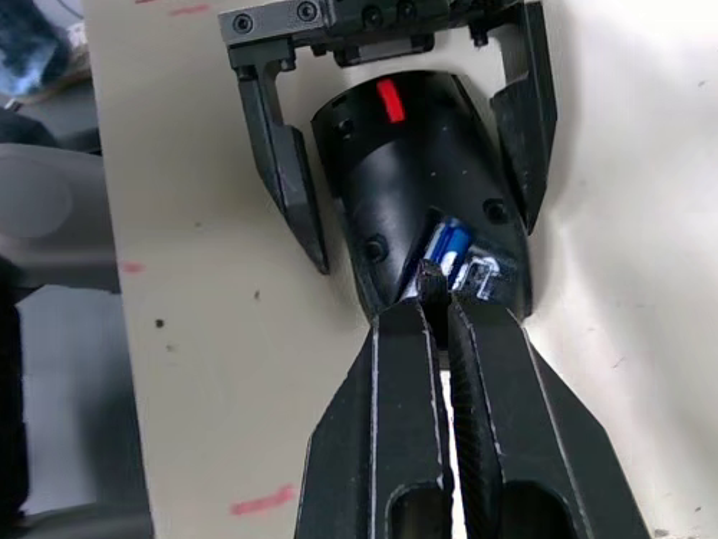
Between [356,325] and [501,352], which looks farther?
[356,325]

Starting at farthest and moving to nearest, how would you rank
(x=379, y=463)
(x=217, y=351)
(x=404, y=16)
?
1. (x=217, y=351)
2. (x=404, y=16)
3. (x=379, y=463)

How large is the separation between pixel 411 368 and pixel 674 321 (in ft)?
0.49

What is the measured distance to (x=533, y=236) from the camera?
0.643 ft

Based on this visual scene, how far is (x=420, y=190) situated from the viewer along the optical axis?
0.18 meters

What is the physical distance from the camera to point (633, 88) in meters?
0.20

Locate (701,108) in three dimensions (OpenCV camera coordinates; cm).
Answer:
(12.4, -5.8, 19.8)

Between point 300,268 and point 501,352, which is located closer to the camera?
point 501,352

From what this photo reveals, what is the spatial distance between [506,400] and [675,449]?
141 mm

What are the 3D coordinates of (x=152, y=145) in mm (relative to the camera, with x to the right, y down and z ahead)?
(-79, -47, 219)

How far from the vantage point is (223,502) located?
186 mm

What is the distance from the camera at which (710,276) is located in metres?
0.18

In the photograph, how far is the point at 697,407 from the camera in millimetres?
175

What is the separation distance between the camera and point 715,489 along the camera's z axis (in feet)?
0.55

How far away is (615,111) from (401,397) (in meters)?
0.18

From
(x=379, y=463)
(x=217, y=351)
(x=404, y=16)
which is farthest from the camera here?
(x=217, y=351)

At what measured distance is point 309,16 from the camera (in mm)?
163

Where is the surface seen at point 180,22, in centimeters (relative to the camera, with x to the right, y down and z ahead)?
(-7.3, -10.1, 23.2)

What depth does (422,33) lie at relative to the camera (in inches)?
7.17

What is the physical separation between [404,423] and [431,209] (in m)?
0.12

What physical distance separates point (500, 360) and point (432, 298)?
23mm

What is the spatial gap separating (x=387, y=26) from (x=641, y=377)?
0.14m
